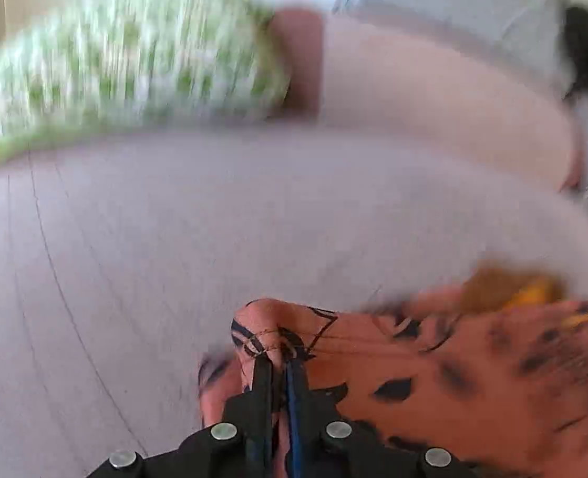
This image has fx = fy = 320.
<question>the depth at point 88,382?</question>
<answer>About 13 cm</answer>
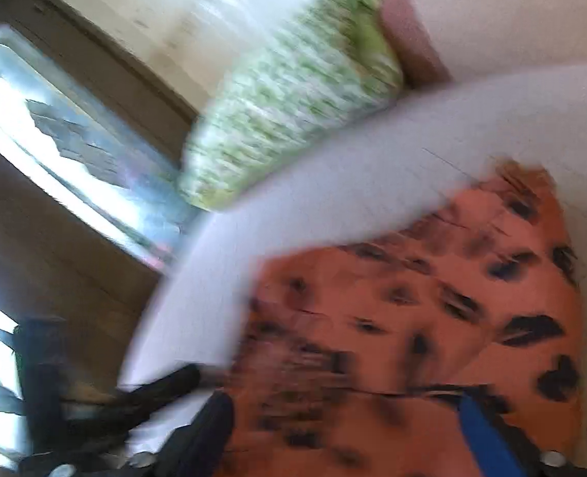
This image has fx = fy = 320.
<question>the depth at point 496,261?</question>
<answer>About 15 cm</answer>
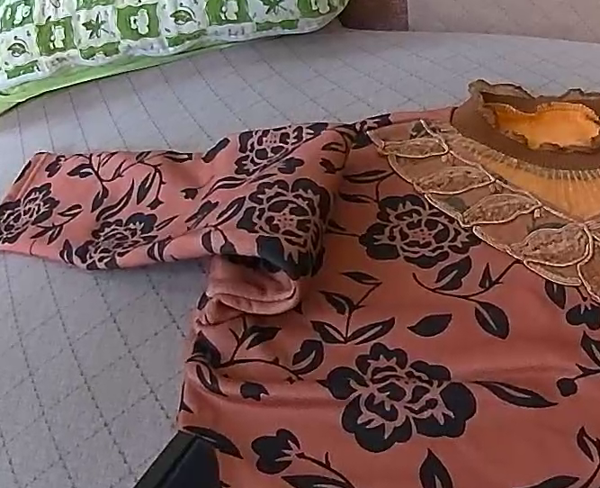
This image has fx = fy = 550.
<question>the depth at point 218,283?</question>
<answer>About 32 cm</answer>
